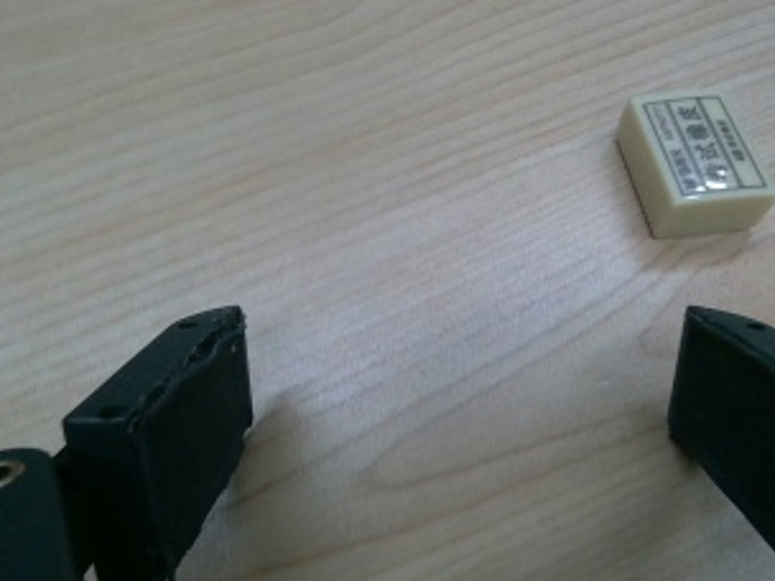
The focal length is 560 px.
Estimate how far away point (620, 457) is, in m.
0.101
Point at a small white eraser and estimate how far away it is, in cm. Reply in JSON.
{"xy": [704, 184], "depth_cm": 11.3}
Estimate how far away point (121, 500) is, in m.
0.063
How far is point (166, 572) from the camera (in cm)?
6.7
